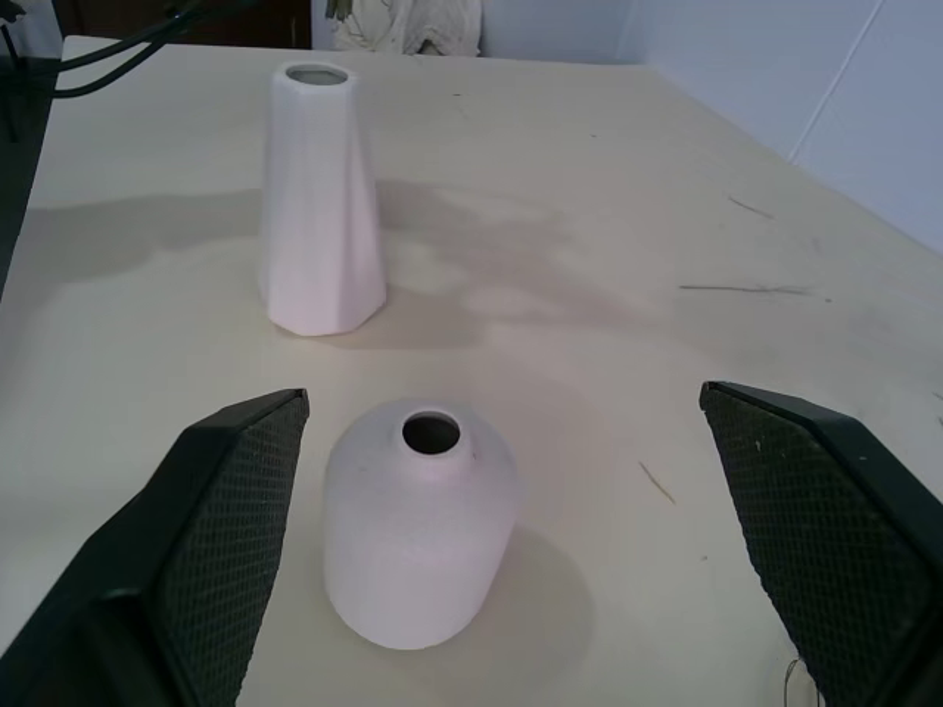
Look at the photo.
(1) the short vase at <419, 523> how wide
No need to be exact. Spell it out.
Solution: Six centimetres
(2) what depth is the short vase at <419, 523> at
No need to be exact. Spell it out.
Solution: Eighteen centimetres
